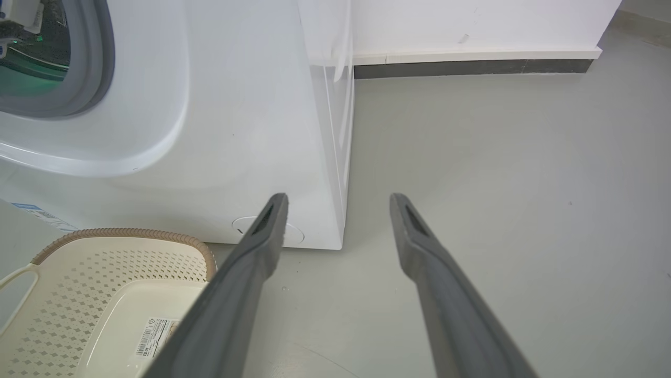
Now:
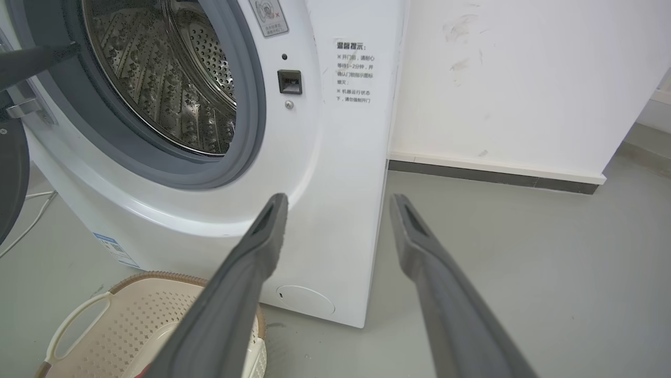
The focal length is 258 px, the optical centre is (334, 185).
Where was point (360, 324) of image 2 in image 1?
[338, 246]
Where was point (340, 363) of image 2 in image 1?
[322, 289]
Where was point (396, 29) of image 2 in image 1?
out of view
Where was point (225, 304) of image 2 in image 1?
on the gripper
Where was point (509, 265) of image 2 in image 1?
[499, 159]
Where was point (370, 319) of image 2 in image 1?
[350, 238]
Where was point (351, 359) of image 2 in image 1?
[333, 284]
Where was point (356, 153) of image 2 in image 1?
out of view
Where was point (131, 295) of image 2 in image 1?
[64, 262]
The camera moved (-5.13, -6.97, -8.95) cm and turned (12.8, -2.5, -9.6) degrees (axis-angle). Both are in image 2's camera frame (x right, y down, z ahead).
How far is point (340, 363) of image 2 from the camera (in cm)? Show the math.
Same point in image 1: (322, 289)
Lens distortion: small
With the camera's turn undone = (322, 289) rotated by (-12.8, 2.5, 9.6) degrees = (308, 360)
Parallax in x = 308 - 340 = -32 px
Pixels from centre = 308 - 334 = -26 px
Depth = (focal length * move right - pixels from centre * move ahead) / parallax = (258 * (-5.13) - (-26) * (-8.95)) / (-32) = (-1323.54 - 232.7) / (-32) = -1556.24 / (-32) = 48.6 cm
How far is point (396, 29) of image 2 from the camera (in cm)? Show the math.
Same point in image 1: out of view, so can't triangulate
Estimated depth ~ 18.5 cm
